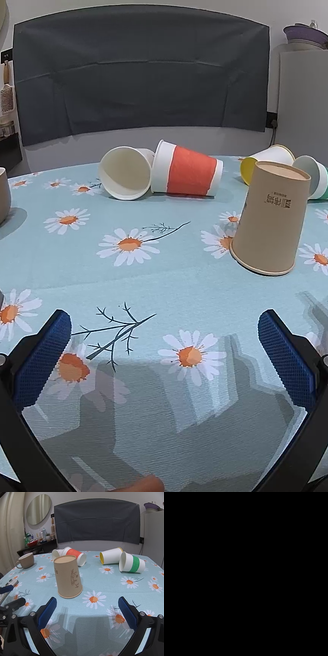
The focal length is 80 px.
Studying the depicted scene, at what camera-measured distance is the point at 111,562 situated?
0.984 feet

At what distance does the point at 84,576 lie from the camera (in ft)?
0.836

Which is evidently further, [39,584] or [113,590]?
[39,584]

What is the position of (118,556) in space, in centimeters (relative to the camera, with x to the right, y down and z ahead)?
(14.4, -7.2, 28.2)

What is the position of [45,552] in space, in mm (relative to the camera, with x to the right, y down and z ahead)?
(-452, -271, 861)

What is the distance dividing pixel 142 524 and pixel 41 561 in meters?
1.186

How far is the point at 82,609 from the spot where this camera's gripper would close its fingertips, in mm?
42

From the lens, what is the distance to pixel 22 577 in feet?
0.926

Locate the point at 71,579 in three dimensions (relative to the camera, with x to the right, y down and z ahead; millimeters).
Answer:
(-22, 11, 163)

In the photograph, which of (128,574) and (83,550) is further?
(83,550)

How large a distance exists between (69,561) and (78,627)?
4.94 inches

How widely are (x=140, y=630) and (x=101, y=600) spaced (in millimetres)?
131

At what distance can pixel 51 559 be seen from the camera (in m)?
0.438

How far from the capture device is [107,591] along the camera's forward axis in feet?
0.615

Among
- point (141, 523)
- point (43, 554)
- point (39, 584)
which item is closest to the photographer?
point (39, 584)

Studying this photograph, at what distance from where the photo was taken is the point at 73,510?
0.756 metres

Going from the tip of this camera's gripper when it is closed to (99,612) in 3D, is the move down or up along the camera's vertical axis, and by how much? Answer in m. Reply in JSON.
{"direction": "down", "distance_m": 0.038}

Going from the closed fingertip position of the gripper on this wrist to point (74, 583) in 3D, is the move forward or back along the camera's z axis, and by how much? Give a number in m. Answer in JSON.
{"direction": "forward", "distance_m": 0.042}

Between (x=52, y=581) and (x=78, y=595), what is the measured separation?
0.113 m

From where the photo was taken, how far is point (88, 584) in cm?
21.8

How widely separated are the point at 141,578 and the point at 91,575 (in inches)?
7.35

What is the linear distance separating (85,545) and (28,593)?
3.037 ft

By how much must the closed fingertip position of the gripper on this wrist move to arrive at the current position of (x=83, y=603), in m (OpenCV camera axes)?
(-0.005, 0.026, 0.036)

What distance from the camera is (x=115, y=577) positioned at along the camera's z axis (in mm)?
236

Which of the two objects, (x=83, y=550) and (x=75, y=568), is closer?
(x=75, y=568)

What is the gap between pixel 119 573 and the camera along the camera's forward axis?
0.256 metres

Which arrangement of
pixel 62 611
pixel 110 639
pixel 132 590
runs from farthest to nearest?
pixel 132 590 → pixel 62 611 → pixel 110 639
